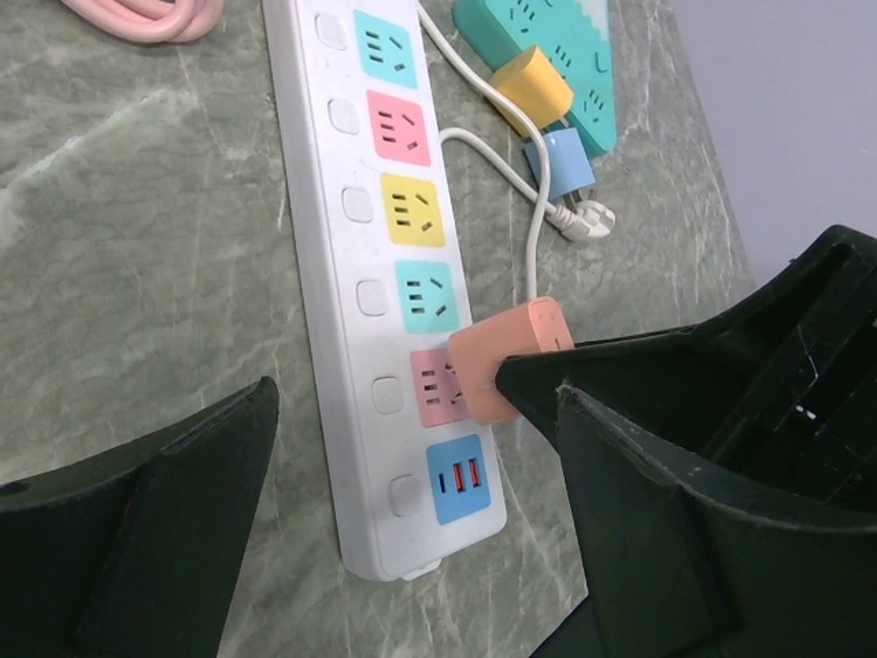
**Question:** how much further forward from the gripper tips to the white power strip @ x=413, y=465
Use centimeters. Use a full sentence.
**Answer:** To be level with the white power strip @ x=413, y=465, the gripper must still advance 2.0 cm.

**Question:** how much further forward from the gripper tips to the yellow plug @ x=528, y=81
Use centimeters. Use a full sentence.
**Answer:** To be level with the yellow plug @ x=528, y=81, the gripper must still advance 25.6 cm.

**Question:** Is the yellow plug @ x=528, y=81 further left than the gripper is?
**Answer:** no

